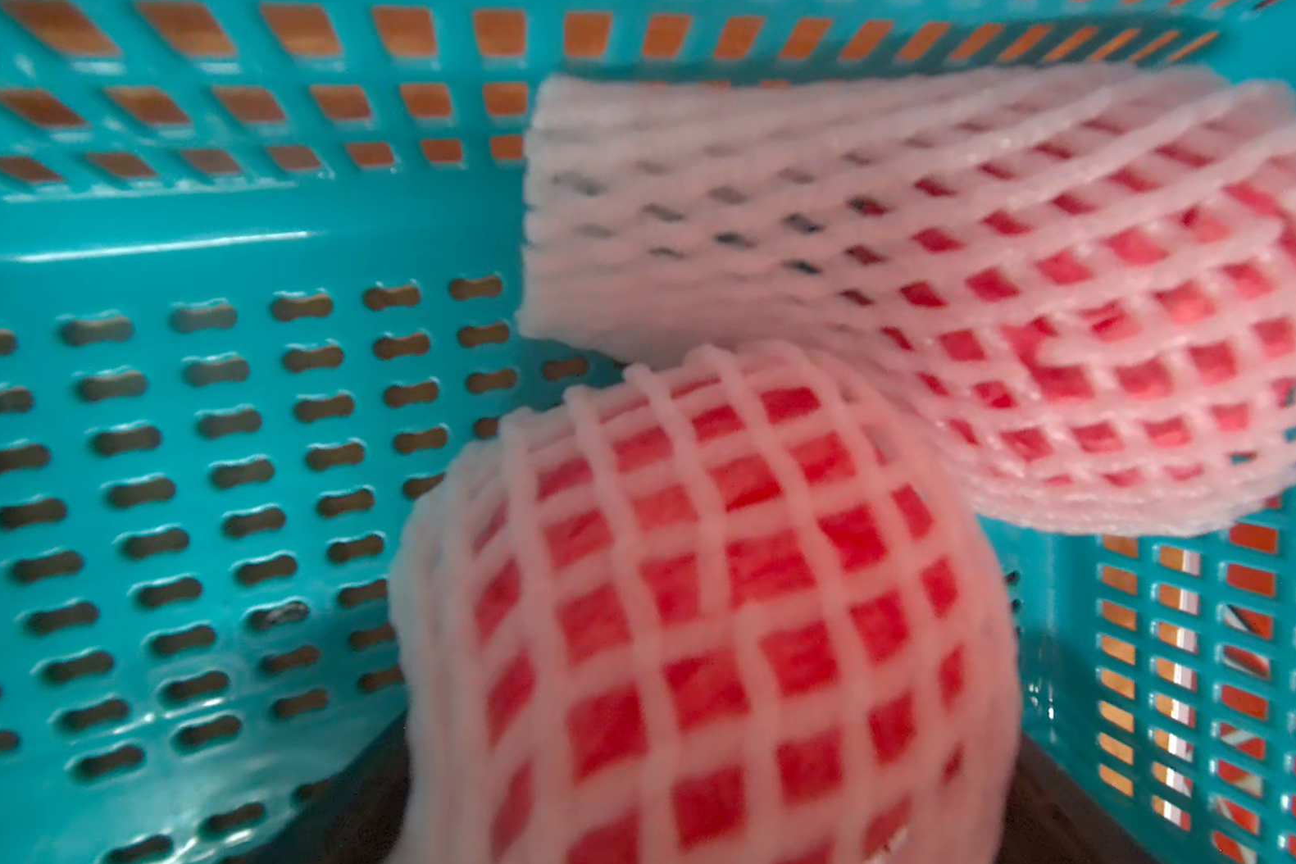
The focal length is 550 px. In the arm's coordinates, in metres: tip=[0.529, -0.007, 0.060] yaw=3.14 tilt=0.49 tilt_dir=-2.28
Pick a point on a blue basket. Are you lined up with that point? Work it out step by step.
Blue basket: at (229, 97)
Going straight down, the gripper lands at: (652, 600)
Offset right in the picture ~ -0.066 m
Offset up in the picture ~ 0.090 m
Picture right, in the arm's axes = (cos(yaw), sin(yaw)) = (cos(3.14), sin(3.14)) = (-1.000, 0.002)
Picture up, in the arm's axes = (-sin(yaw), cos(yaw)) = (-0.002, -1.000)
Move = offset right * picture right + offset up * picture up = -0.066 * (-1.000, 0.002) + 0.090 * (-0.002, -1.000) = (0.066, -0.090) m
New position = tip + move = (0.529, -0.007) + (0.066, -0.090) = (0.595, -0.097) m
Distance to move = sqrt(0.066**2 + (-0.090)**2) = 0.112 m
Lined up (within 0.02 m)? 0.112 >= 0.02, so no
